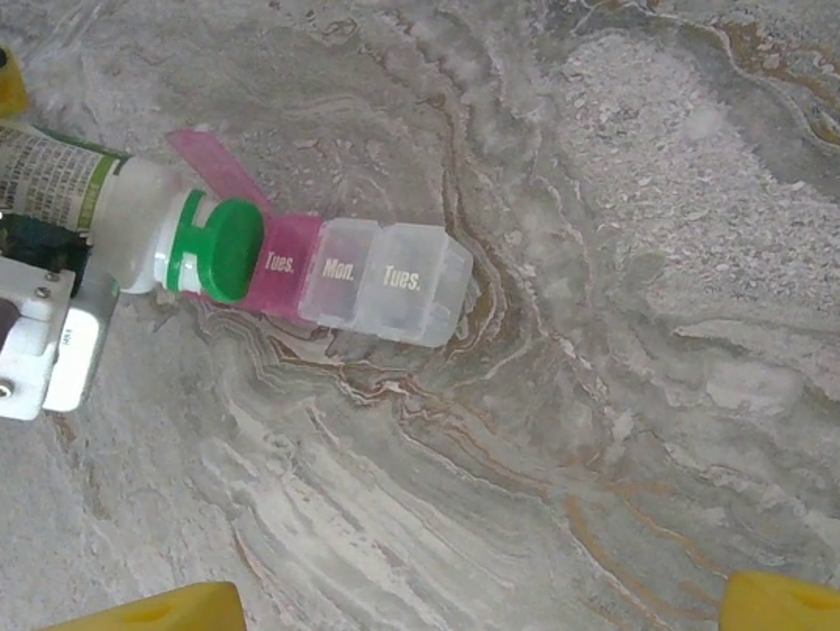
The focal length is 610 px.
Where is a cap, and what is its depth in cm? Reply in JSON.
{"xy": [220, 235], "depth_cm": 21.8}
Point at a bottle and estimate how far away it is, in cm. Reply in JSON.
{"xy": [155, 230], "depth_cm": 21.3}
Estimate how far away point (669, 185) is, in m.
0.20
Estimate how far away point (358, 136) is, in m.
0.27
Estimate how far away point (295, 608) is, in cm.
21.4
